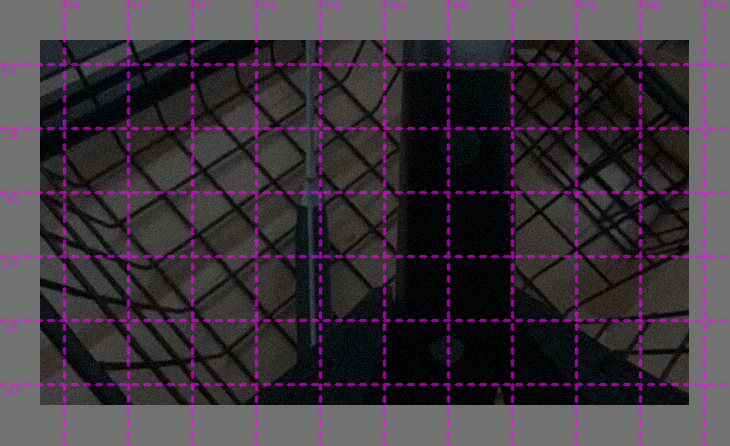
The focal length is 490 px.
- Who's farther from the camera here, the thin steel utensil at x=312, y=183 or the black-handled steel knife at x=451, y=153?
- The thin steel utensil.
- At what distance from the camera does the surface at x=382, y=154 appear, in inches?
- 12.1 in.
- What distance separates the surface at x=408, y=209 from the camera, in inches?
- 3.1 in.
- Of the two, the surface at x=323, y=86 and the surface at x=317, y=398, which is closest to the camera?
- The surface at x=317, y=398.
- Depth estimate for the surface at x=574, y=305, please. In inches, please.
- 11.4 in.
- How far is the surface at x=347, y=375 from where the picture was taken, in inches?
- 2.6 in.
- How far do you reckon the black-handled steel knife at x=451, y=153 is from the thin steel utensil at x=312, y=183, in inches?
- 7.8 in.
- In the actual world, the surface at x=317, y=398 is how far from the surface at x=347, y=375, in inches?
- 0.3 in.
